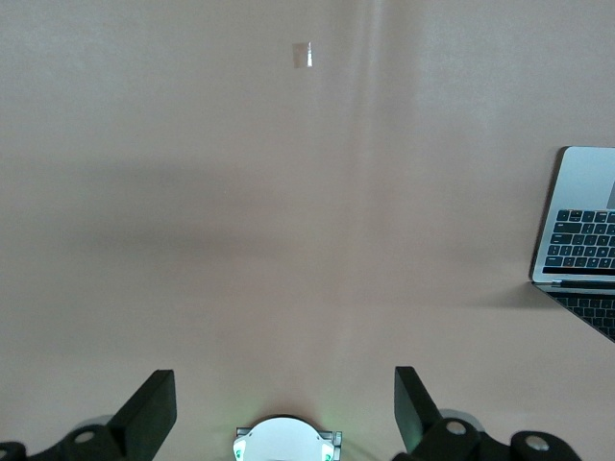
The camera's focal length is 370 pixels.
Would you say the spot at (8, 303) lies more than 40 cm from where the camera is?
Yes
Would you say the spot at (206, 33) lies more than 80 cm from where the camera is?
No
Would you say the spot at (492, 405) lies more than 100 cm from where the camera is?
No
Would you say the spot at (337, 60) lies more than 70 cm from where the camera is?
No
